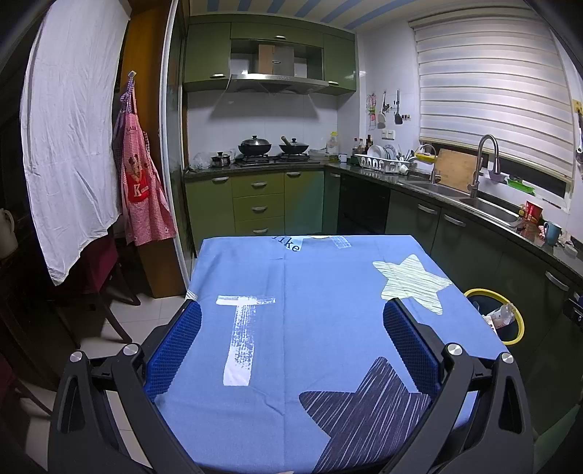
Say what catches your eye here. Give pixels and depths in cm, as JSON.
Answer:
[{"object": "blue cloth", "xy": [313, 292], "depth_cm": 46.0}]

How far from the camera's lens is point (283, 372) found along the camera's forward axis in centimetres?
28.4

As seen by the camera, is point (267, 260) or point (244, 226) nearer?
point (267, 260)

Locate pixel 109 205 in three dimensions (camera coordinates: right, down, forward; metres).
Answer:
(-0.983, -0.197, 0.923)

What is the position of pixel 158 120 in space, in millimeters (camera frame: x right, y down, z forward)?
(-771, -709, 1008)

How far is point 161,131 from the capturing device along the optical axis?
103.0 cm

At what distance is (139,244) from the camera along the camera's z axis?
3.810 ft

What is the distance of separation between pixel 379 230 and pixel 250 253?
115.9 cm

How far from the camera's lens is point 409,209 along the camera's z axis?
1178 mm

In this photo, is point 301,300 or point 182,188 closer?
point 301,300

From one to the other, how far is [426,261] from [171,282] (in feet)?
5.095

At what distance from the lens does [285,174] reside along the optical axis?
1972 mm

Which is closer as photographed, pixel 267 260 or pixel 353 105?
pixel 267 260

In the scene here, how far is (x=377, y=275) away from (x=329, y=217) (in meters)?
1.662

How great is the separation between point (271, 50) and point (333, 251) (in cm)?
218.8

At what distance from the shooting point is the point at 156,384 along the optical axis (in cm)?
6.1

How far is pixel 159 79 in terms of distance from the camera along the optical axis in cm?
87.0

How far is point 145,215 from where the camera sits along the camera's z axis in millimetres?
1133
